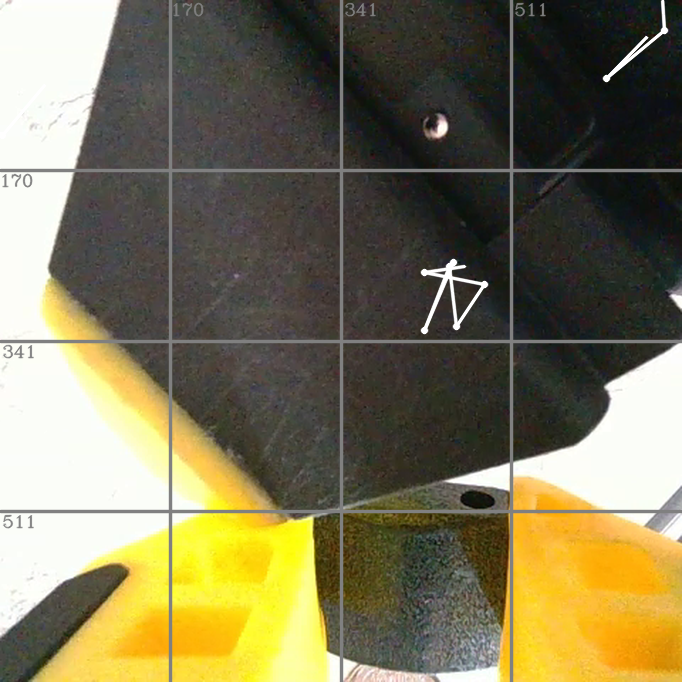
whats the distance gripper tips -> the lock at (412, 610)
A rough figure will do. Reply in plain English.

0.02 meters in a straight line.

